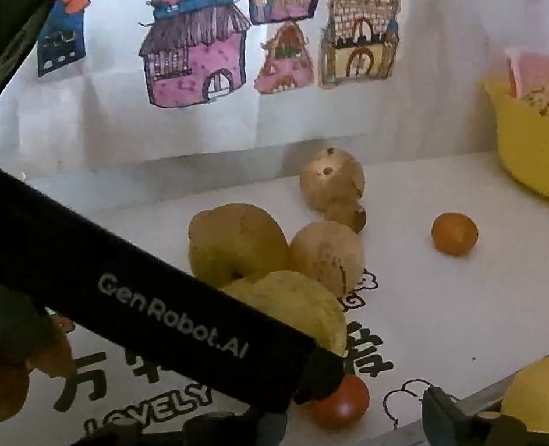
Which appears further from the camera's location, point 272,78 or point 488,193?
point 488,193

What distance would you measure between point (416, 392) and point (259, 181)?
0.238 meters

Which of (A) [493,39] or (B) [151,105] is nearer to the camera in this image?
(B) [151,105]

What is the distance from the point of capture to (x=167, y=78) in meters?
0.303

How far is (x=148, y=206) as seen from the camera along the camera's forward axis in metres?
0.345

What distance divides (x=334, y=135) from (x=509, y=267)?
7.57 inches

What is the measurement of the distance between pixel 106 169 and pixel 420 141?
306 mm

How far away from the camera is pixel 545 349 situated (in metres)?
0.207

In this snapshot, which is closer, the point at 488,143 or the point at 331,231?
the point at 331,231

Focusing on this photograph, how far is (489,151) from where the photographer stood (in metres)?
0.475

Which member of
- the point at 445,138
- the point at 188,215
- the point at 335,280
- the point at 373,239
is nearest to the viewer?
the point at 335,280

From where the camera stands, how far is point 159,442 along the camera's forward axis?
83 millimetres

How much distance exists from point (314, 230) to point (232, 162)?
5.51 inches

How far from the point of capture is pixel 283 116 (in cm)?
34.9

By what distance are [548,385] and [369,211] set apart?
0.216 m

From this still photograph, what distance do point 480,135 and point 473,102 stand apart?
1.81 inches

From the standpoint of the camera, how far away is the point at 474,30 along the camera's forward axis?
0.393 metres

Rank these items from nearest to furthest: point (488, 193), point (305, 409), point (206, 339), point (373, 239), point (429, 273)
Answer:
point (206, 339)
point (305, 409)
point (429, 273)
point (373, 239)
point (488, 193)

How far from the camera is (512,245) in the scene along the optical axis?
301 millimetres

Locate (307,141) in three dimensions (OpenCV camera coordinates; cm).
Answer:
(2.7, -7.2, 37.9)

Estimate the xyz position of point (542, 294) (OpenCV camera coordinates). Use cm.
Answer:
(17.9, 4.4, 25.0)

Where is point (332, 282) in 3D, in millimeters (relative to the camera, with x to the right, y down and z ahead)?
(32, 32, 237)

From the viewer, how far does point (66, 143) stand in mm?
291
